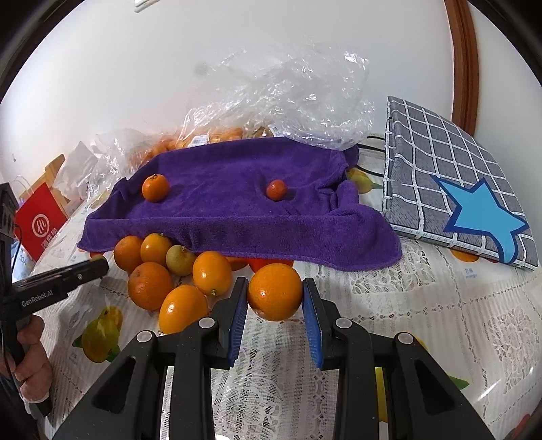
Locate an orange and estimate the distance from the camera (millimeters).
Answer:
(275,291), 101 millimeters

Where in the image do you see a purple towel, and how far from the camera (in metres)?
(237, 217), 0.167 metres

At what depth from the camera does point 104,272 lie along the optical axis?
15.5 centimetres

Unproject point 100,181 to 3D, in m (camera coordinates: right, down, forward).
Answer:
(-0.389, -0.109, 0.333)

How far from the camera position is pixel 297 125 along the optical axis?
308 mm

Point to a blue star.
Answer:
(454, 196)

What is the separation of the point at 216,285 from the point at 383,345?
0.115 metres

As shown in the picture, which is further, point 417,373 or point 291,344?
point 291,344

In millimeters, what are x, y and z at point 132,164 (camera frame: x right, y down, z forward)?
(-320, -148, 371)

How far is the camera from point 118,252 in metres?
0.168

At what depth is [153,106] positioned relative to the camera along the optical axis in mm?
444

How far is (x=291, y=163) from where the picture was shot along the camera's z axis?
29.9cm

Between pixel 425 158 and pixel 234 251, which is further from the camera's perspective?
pixel 425 158

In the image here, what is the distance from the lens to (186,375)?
0.047 m

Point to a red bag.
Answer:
(39, 223)

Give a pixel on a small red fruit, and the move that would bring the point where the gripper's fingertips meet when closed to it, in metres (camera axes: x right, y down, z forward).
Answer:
(276, 190), offset (0.001, -0.080, 0.092)

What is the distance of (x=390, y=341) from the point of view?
6.5cm

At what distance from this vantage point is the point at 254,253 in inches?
7.00

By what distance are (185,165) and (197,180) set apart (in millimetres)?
70

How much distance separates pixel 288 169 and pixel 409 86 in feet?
1.336

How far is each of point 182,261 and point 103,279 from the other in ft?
0.402

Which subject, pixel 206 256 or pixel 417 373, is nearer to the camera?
pixel 417 373
